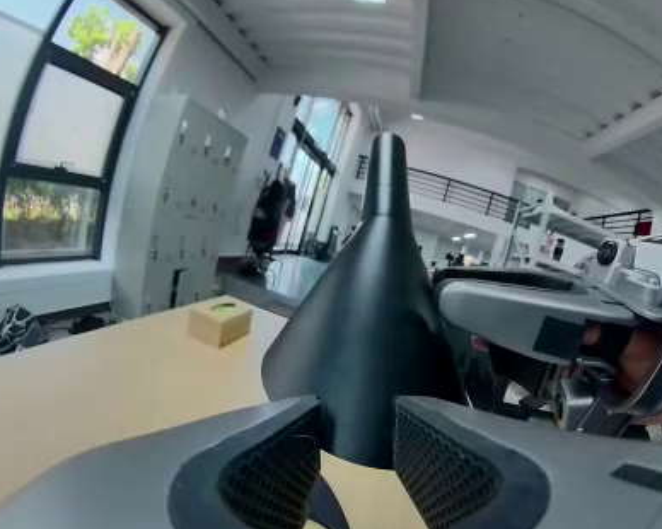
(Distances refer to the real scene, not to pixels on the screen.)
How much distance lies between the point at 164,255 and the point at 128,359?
1719mm

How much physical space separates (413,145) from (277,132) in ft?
9.625

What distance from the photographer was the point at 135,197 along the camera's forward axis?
5.735ft

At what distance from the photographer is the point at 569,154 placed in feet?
6.346

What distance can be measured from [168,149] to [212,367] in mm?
1790

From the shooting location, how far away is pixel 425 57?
5.967 feet

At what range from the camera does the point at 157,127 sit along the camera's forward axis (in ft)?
5.514

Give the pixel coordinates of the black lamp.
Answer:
(369, 337)

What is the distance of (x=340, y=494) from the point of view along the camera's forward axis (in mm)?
307

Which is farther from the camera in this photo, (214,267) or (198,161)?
(214,267)

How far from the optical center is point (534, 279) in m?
0.150

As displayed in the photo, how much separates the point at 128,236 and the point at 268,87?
7.410 ft

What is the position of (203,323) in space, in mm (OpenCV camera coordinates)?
(-344, 155, 655)

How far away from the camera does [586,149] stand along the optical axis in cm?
183.7

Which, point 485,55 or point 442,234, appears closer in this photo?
point 485,55

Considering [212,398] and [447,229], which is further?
[447,229]

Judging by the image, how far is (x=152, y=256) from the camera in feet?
5.927

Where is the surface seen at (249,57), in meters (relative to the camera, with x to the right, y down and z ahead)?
(-0.927, -2.264, 2.367)
